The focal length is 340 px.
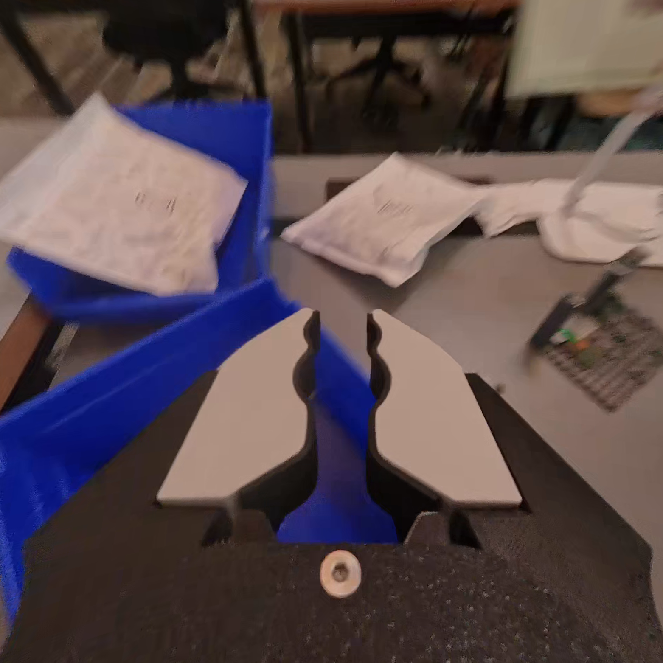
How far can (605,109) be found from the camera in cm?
31.6

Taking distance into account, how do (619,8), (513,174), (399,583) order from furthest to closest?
1. (513,174)
2. (619,8)
3. (399,583)

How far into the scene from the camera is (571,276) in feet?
1.322

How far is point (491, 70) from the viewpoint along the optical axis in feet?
6.016

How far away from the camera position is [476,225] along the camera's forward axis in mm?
461

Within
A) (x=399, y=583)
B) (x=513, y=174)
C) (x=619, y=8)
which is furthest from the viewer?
(x=513, y=174)

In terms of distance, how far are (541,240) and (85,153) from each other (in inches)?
21.89

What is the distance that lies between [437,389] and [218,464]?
0.055m

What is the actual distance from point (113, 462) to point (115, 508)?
0.43 inches

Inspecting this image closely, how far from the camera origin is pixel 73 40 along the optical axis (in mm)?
2980

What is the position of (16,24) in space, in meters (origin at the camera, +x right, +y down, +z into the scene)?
(-1.327, -1.295, 1.543)

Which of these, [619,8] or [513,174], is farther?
[513,174]

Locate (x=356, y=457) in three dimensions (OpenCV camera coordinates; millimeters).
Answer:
(23, 111, 295)

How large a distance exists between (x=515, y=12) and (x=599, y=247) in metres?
1.428

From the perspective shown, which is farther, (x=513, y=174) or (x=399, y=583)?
(x=513, y=174)

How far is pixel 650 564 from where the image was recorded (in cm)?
23.3

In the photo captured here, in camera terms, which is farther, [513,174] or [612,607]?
[513,174]

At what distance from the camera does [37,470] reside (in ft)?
0.769

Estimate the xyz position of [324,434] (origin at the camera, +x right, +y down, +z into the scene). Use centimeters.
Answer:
(-0.5, 9.4, 30.8)

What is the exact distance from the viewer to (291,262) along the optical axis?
17.11 inches

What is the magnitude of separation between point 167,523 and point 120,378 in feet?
0.764

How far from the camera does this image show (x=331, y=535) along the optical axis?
0.866ft

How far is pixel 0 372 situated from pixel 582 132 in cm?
257.0
